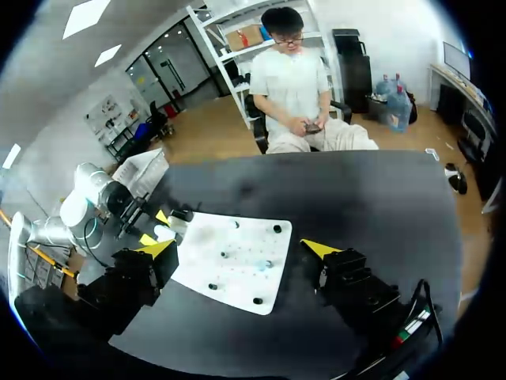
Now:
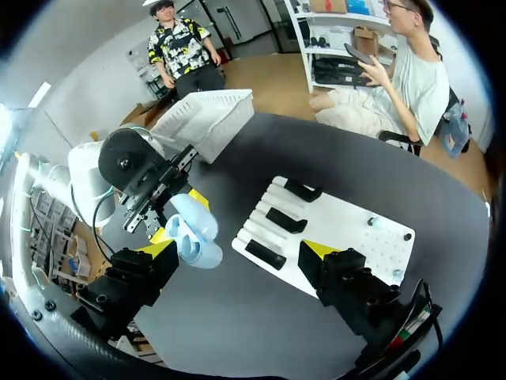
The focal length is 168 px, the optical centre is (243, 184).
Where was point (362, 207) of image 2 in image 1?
[231, 216]
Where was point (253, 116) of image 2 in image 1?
[168, 169]
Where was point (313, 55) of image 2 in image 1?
[243, 92]
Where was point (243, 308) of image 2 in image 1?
[157, 308]
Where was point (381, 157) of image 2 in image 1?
[255, 170]
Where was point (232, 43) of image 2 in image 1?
[179, 95]
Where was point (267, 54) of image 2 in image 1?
[210, 100]
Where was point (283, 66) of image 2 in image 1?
[223, 109]
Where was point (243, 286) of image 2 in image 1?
hidden
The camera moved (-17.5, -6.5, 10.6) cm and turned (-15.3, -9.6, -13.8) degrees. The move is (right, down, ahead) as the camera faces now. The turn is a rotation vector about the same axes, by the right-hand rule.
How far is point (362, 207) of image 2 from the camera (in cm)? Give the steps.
Same point in image 1: (231, 216)
Lens distortion: too large to triangulate
Depth ≈ 23.4 cm
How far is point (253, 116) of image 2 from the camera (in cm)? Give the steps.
Same point in image 1: (168, 169)
Lens distortion: too large to triangulate
Depth ≈ 47.5 cm
